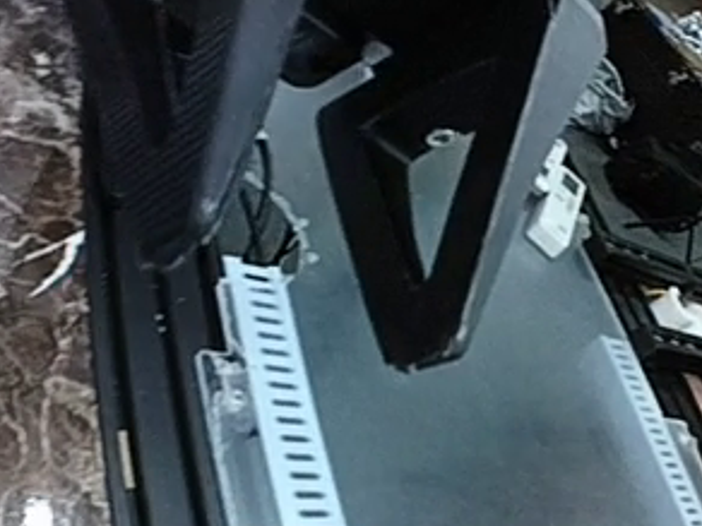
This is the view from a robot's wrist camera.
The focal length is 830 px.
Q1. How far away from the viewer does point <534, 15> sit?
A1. The photo places point <534, 15> at a depth of 157 millimetres.

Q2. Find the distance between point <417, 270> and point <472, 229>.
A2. Going straight from point <417, 270> to point <472, 229> covers 15 millimetres.

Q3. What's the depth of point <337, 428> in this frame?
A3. From where the picture was taken, point <337, 428> is about 452 millimetres away.

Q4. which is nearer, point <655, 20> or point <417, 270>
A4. In this photo, of point <655, 20> and point <417, 270>, the one closer to the camera is point <417, 270>.

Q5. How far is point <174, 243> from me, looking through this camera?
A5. The camera is separated from point <174, 243> by 102 millimetres.

